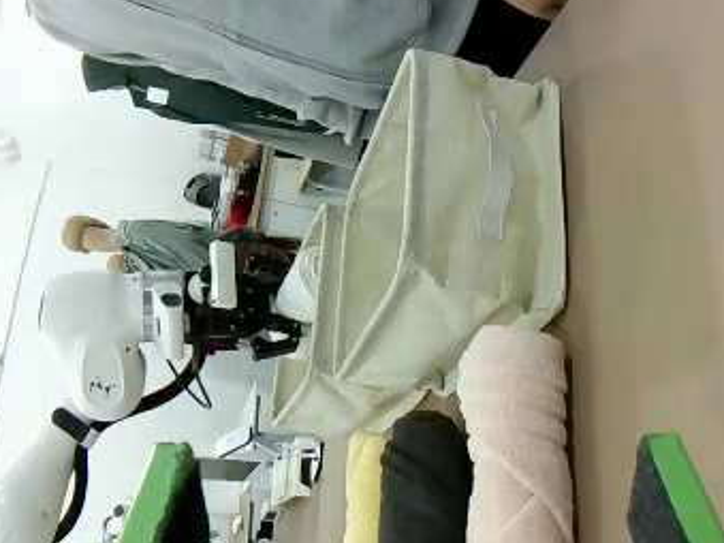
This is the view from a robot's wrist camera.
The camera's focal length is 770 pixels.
Query: Estimate the depth separation of the spot at (129, 142) relative to the spot at (607, 63). Use cm.
Result: 420.2
Query: The spot at (588, 26) to the spot at (537, 430), how far in cm?
Result: 34.0
Query: how far away is the spot at (340, 216) from the camera in this shot
Use cm.
Result: 86.8
Query: Looking at this photo, what's the depth of the spot at (588, 26) in cm?
Result: 61.0
Query: How far from the spot at (71, 167) is the spot at (340, 216) in cm?
Result: 466.8
Query: Camera-wise, the spot at (71, 167) or the spot at (537, 430), which is closer?
Result: spot at (537, 430)
Query: Tell me how far into the scene the spot at (492, 208) sits, measured from the camera. Use cm.
Result: 56.5
Query: Estimate the distance that separates the spot at (492, 208) and the spot at (129, 142). Use cm.
Result: 456.0
